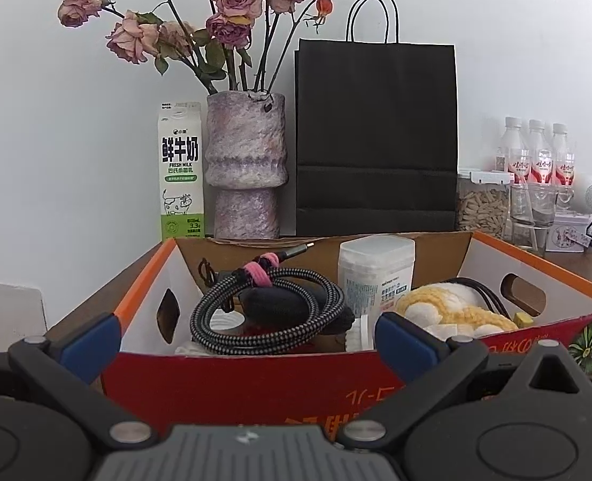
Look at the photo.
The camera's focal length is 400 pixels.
Operator: Need depth of the point at (0, 14) from the camera. (Unit: centimetres) Use a full sentence.
Robot: From where the picture was taken, the point at (0, 14) is about 63.0 centimeters away.
Operator: Is the point at (352, 13) less than 30 centimeters out from the lens? (Y/N)
Robot: N
Operator: For the log: distance between the point at (70, 143) and the point at (186, 147) in centimetres? Use a full sentence.
Robot: The real-world distance between the point at (70, 143) and the point at (186, 147) is approximately 29.8 centimeters.
Operator: Compute the norm of the vector from the point at (304, 398) to the point at (561, 251). (Unit: centimetres) Use a full sentence.
Robot: The segment joining the point at (304, 398) and the point at (561, 251) has a length of 63.3 centimeters.
Operator: How far is it from the point at (475, 213) over to the point at (0, 14) in centimetres? Use a full sentence.
Robot: From the point at (475, 213) to the point at (0, 14) it is 109.5 centimeters.
